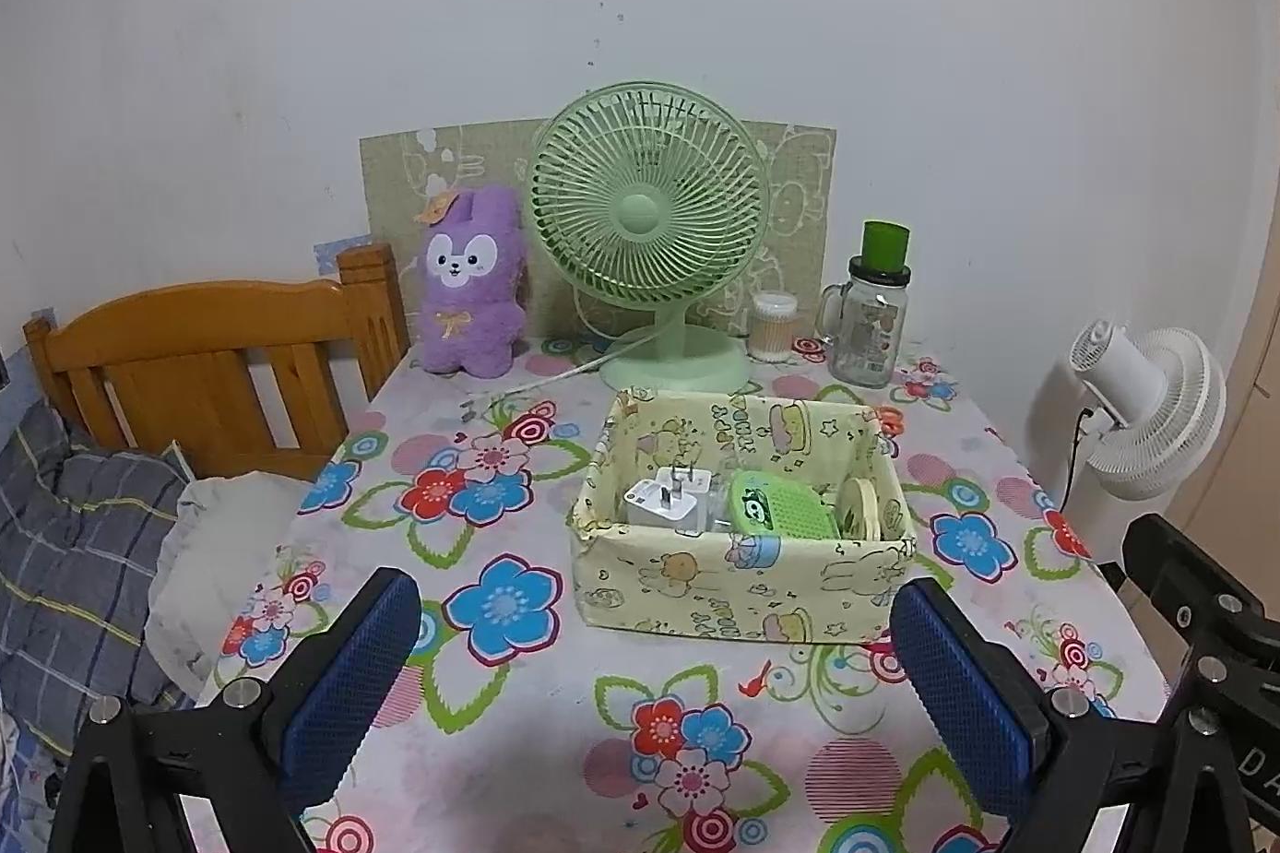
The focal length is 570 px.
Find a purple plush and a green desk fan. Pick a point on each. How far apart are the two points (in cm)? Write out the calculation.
Purple plush: at (473, 318), depth ≈ 61.8 cm
Green desk fan: at (647, 189), depth ≈ 44.5 cm
Offset in the image plane ≈ 21.4 cm
Depth offset = 61.8 - 44.5 = 17.3 cm
Straight-line distance = √(offset in the image plane² + depth offset²) = √(21.4² + 17.3²) = 27.5 cm
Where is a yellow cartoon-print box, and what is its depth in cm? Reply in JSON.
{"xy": [647, 580], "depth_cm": 32.0}
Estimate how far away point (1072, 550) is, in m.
0.396
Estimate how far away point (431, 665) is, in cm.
32.6
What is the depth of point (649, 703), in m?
0.311
